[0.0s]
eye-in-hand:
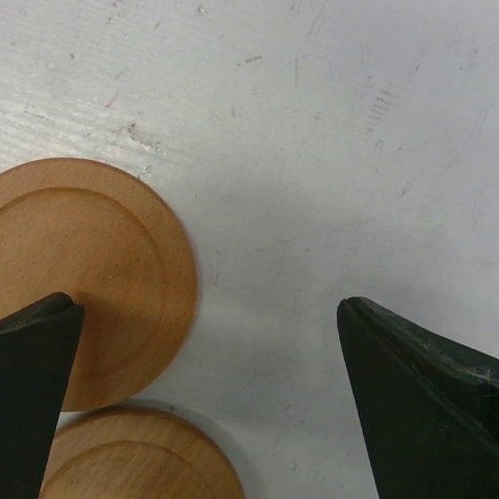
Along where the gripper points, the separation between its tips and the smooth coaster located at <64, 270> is 0.014 m.
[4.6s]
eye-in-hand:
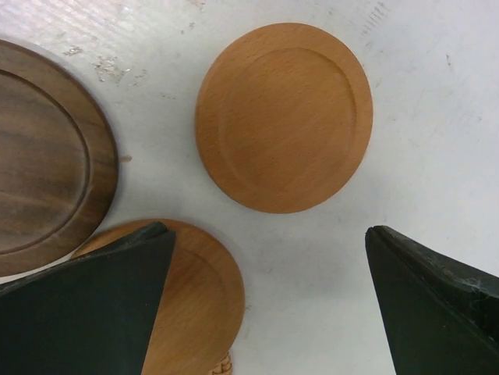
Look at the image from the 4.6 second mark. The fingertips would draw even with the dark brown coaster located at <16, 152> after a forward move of 0.010 m.
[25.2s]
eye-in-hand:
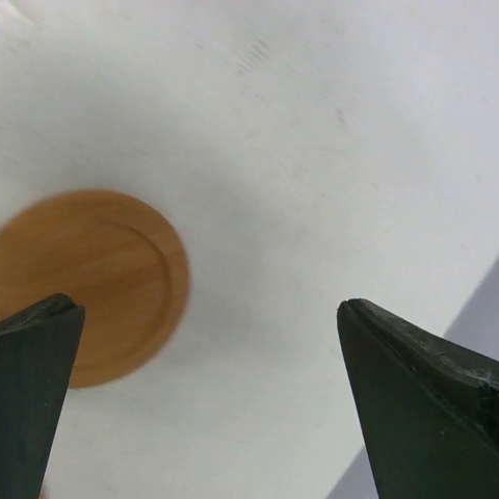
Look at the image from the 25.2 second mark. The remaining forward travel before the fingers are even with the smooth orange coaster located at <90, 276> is 0.031 m.
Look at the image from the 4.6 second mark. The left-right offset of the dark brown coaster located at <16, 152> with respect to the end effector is 0.095 m left.
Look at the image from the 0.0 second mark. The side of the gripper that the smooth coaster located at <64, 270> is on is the left.
